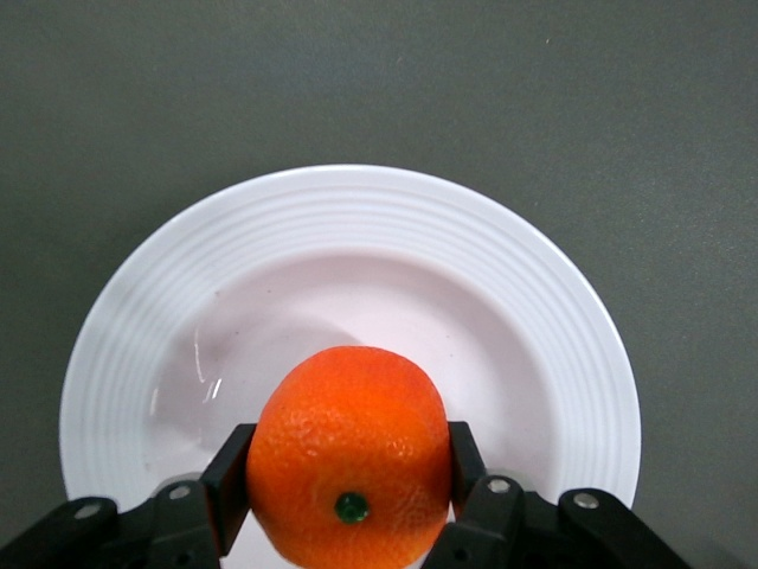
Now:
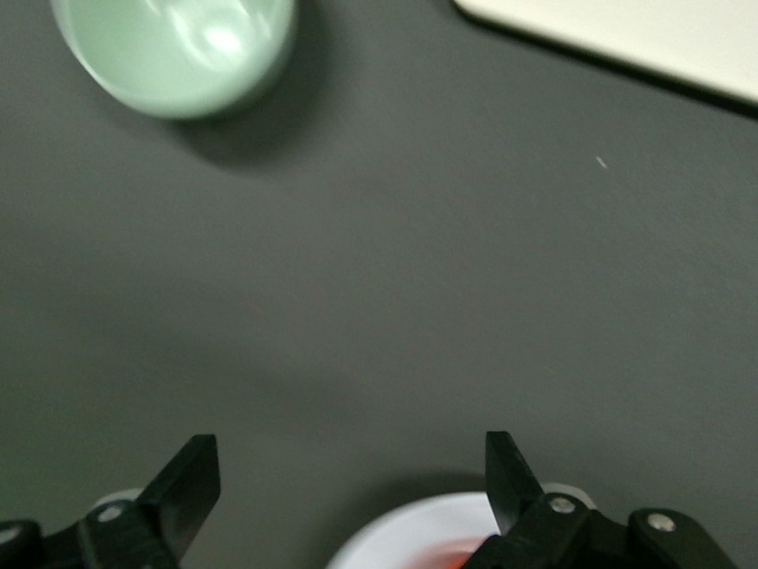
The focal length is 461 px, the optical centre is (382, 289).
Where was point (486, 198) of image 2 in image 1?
out of view
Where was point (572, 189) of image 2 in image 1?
out of view
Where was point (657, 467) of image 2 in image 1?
[658, 229]
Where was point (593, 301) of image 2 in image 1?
out of view
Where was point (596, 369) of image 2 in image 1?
[614, 55]
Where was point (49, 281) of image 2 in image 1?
out of view
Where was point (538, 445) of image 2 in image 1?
[499, 160]
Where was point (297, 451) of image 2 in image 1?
[113, 97]
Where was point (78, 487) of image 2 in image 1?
out of view
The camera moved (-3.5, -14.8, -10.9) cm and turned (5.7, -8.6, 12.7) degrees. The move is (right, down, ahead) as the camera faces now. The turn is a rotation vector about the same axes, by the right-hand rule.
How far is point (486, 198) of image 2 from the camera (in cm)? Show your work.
Same point in image 1: out of view, so can't triangulate
Depth ≈ 28.9 cm
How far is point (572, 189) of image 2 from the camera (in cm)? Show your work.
Same point in image 1: out of view, so can't triangulate
Depth ≈ 28.2 cm
